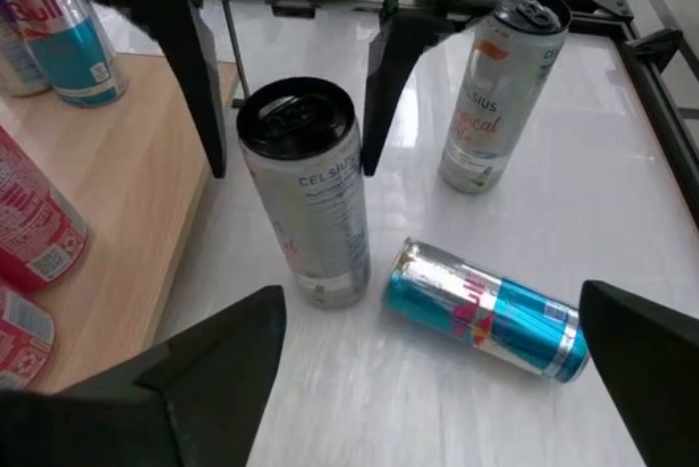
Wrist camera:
From the image, the width of the upright black-topped can is estimated at 5.1 cm.
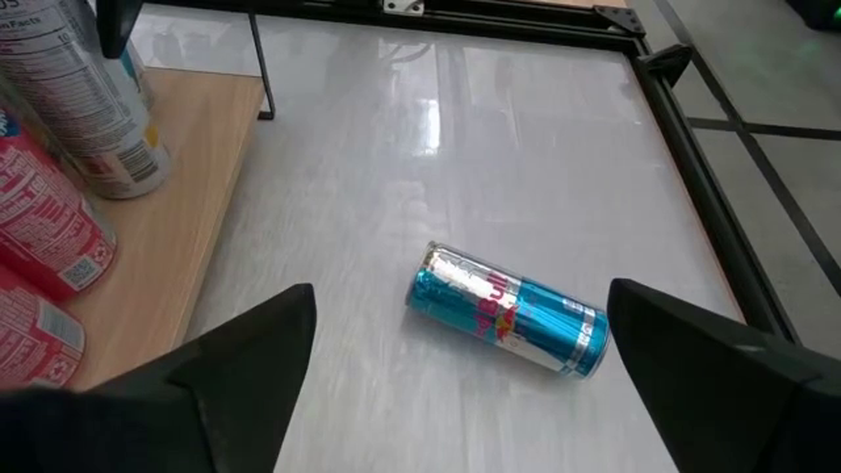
From the image, the width of the blue can is estimated at 5.0 cm.
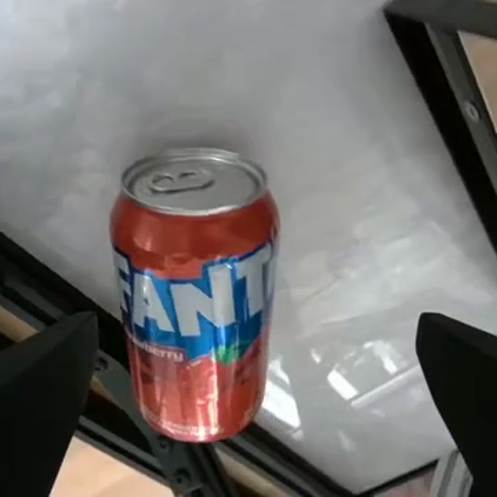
From the image, the width of the red Fanta can is estimated at 5.5 cm.
